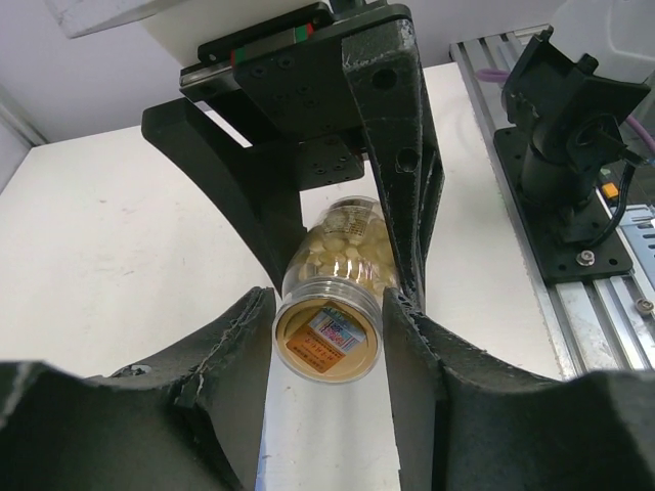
From the fingertips, the distance to the bottle at x=342, y=268 comes to 0.014 m.
